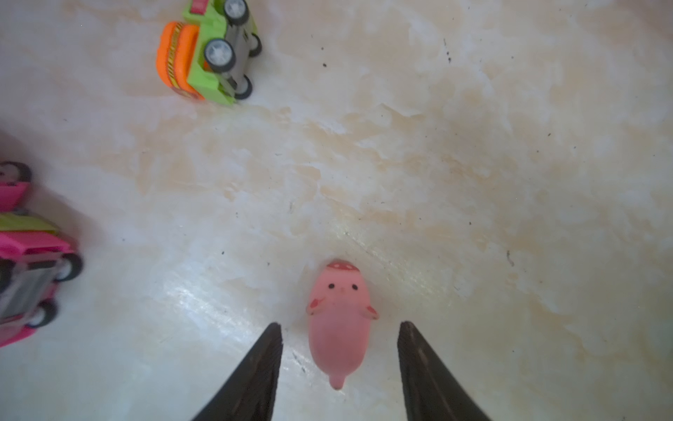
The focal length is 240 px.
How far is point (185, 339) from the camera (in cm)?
12.4
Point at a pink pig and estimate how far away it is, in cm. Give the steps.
Position in the image: (340, 310)
Opposite edges: (307, 313), (368, 335)
Size in pixels = sqrt((368 - 307)^2 + (335 - 313)^2) = 65 px
Actual size ≈ 3.0 cm
Depth = focal length * actual size / size in pixels = 240 * 3.0 / 65 = 11.1 cm
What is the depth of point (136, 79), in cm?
12.8
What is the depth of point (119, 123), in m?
0.13
